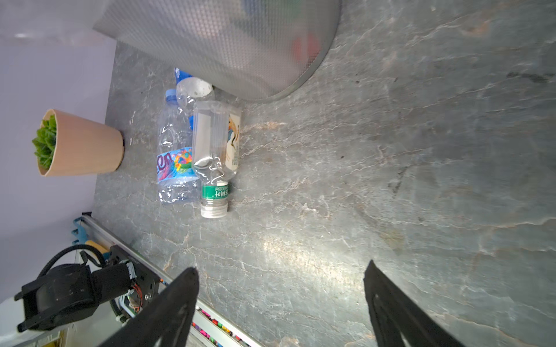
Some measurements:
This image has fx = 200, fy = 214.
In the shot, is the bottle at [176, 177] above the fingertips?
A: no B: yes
B
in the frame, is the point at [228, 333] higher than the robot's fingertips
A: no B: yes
A
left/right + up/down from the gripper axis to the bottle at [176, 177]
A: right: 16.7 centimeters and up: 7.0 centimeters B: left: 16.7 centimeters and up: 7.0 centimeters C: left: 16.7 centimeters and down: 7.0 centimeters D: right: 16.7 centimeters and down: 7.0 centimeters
C
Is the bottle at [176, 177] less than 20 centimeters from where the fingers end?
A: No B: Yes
A
